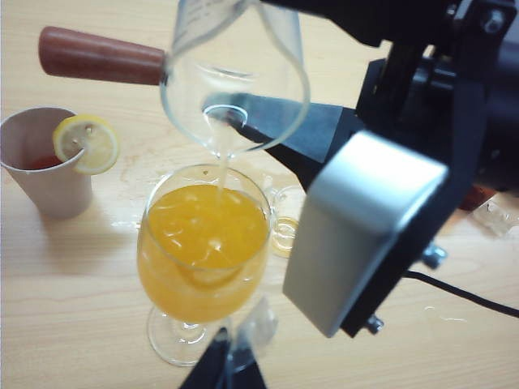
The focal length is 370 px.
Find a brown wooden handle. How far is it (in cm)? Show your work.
Position in the image: (100, 55)
Edge pixels: (97, 79), (103, 37)
Apparent size = sqrt((103 - 97)^2 + (79 - 37)^2) = 42 px
Physical size ≈ 1.6 cm
Distance = focal length * physical size / apparent size = 370 * 1.6 / 42 = 14.1 cm
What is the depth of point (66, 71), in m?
0.143
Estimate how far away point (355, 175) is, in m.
0.078
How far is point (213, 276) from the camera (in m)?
0.181
